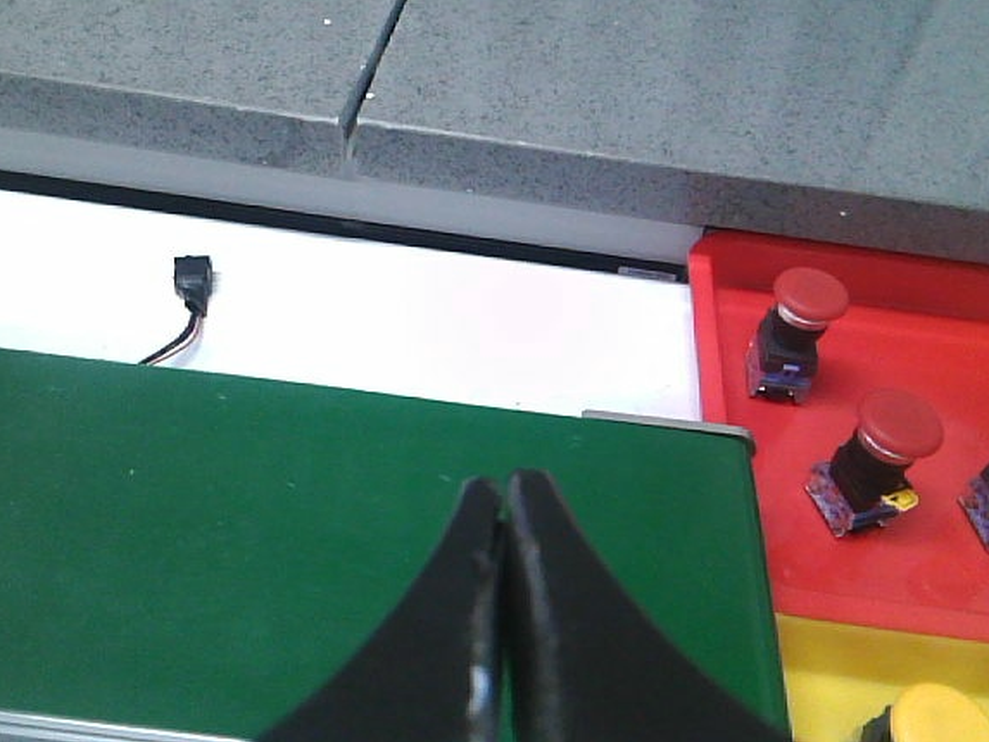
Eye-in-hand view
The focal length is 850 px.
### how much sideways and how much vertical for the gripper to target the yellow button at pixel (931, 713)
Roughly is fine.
144 mm to the right and 163 mm down, then it's aligned.

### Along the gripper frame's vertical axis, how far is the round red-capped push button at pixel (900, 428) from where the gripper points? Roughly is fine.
The TCP, moving up or down in gripper coordinates to center on the round red-capped push button at pixel (900, 428), needs to go 113 mm down.

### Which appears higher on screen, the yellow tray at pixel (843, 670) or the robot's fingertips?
The robot's fingertips are higher in the photo.

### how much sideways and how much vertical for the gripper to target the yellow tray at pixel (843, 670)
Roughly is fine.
146 mm to the right and 210 mm down, then it's aligned.

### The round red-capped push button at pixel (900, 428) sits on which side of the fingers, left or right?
Easy: right.

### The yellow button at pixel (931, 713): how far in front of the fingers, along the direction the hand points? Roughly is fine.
The yellow button at pixel (931, 713): 132 mm.

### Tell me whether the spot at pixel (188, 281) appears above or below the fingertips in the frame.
The spot at pixel (188, 281) appears above the fingertips in the frame.

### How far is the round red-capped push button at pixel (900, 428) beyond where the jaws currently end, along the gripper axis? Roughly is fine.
I'd say 243 mm.

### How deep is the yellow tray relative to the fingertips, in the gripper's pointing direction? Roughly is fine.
Roughly 201 mm ahead of the tips.

